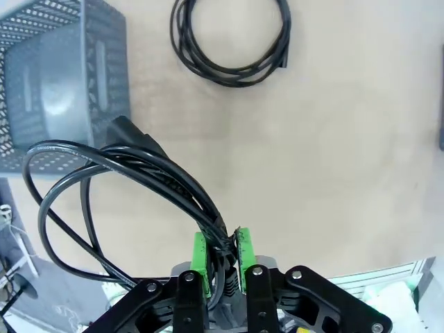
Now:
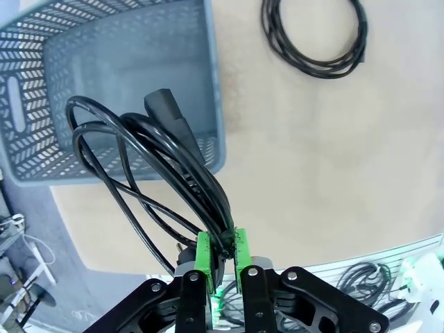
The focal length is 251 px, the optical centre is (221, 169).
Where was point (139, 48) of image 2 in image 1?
[70, 61]
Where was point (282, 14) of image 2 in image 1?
[193, 23]
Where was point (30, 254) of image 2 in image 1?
[15, 245]
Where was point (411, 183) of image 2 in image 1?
[354, 206]
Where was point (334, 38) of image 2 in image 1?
[252, 43]
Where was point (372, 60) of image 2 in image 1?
[300, 65]
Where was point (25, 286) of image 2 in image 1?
[7, 275]
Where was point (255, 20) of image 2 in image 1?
[168, 30]
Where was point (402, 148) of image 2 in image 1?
[340, 165]
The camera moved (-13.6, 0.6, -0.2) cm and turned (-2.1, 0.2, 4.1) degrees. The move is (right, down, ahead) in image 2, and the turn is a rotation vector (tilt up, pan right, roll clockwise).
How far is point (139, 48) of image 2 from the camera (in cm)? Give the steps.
In image 1: (70, 61)
Lens distortion: too large to triangulate
Depth: about 31.6 cm
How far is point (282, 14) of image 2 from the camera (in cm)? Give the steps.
In image 1: (193, 23)
Lens distortion: too large to triangulate
Depth: about 29.5 cm
